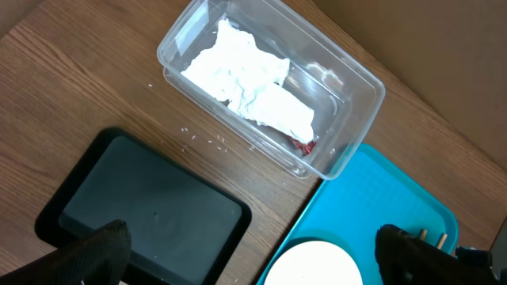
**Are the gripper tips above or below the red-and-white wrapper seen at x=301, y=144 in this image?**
below

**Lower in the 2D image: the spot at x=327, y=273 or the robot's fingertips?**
the spot at x=327, y=273

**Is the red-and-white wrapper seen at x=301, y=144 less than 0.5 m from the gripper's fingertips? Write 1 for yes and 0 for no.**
1

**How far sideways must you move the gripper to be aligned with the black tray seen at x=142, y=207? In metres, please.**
left: 0.182

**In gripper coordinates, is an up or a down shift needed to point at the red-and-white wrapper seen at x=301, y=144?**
down

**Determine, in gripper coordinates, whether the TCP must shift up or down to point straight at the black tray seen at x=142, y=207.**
down

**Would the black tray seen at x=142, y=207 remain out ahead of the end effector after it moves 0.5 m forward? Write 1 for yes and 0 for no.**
0

